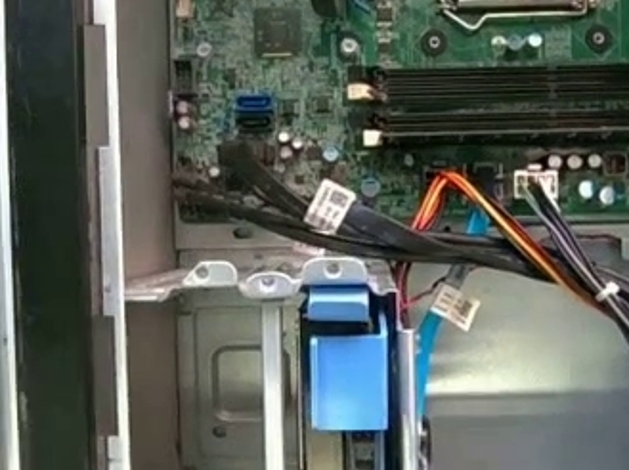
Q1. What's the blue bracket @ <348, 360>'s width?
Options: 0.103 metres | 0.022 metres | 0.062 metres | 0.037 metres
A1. 0.022 metres

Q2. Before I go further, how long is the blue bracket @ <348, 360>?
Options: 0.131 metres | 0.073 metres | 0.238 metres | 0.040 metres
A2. 0.040 metres

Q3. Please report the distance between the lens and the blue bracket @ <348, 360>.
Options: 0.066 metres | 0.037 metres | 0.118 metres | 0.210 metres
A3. 0.210 metres

